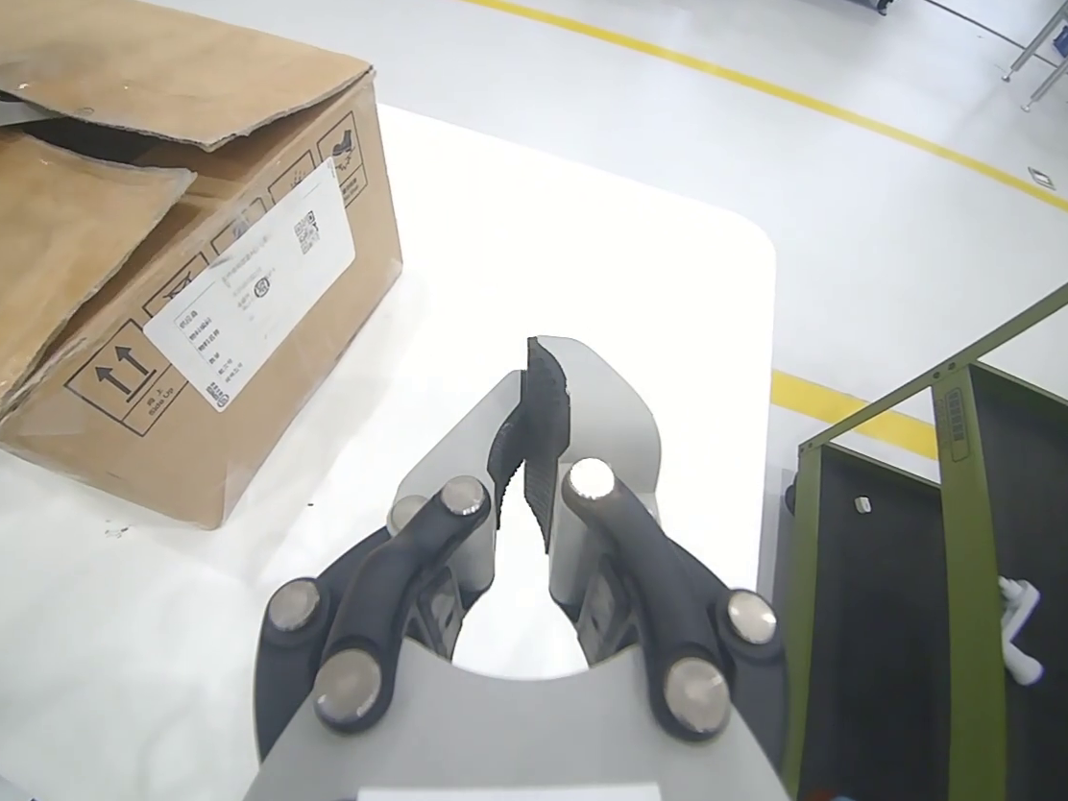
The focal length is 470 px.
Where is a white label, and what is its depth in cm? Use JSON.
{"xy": [253, 282], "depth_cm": 22.8}
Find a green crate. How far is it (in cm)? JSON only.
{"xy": [969, 617], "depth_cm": 46.5}
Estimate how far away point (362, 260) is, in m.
0.32
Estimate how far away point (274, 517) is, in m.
0.29
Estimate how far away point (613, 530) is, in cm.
7.8
